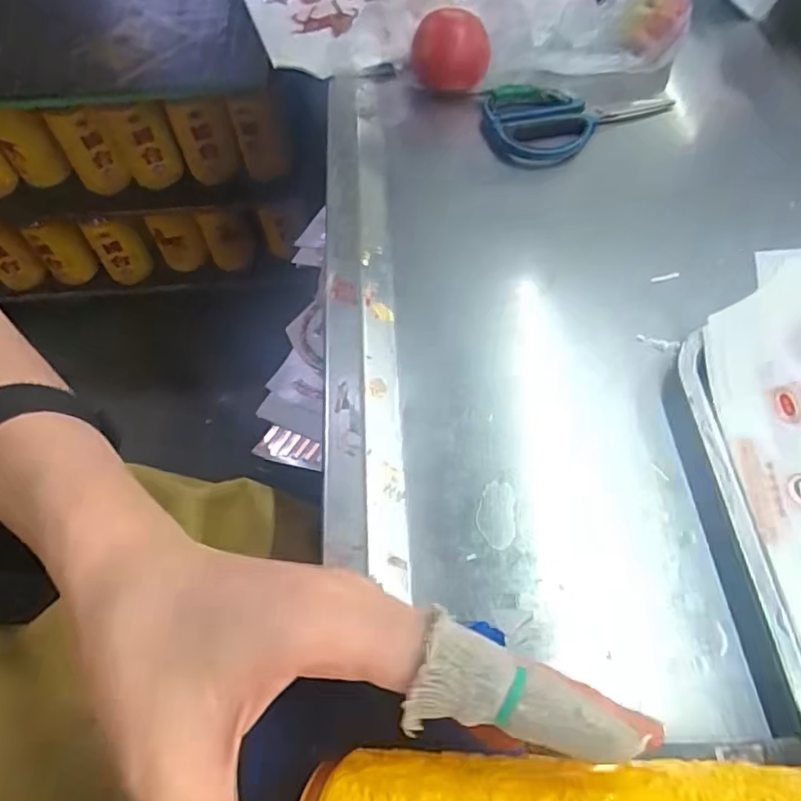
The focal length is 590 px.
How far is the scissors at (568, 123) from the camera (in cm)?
47.2
